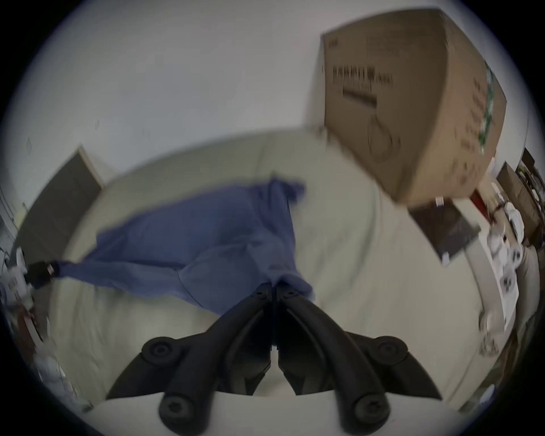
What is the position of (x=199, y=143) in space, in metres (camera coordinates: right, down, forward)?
(-0.372, -0.379, 0.712)

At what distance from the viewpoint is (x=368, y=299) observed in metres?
0.20

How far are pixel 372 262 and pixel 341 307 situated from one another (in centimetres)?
9.9

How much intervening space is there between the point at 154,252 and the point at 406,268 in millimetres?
493

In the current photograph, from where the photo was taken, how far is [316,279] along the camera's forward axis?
0.23 m

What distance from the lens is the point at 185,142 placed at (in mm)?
694

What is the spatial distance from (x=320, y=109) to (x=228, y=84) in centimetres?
44.8

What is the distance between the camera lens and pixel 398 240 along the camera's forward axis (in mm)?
256

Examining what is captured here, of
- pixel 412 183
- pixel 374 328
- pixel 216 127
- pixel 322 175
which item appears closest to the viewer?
pixel 374 328

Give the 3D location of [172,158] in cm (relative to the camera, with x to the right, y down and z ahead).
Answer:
(-48.6, -29.2, 65.4)

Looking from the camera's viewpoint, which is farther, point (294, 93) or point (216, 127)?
point (216, 127)

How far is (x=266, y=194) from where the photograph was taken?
34.6 cm

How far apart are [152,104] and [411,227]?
1.08 meters

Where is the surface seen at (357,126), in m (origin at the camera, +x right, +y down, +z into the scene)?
(0.281, -0.303, 0.430)

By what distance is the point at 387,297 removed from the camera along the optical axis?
194 mm

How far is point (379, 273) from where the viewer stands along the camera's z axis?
0.22 meters

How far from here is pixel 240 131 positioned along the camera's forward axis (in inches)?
27.79

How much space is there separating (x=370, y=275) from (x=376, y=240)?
0.07 metres

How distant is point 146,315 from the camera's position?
0.20m

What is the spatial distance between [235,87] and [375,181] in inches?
26.30

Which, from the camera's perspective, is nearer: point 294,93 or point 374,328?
point 374,328

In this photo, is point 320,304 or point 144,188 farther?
point 144,188

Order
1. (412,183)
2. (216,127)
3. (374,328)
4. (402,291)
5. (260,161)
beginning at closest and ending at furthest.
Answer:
(374,328), (402,291), (412,183), (260,161), (216,127)
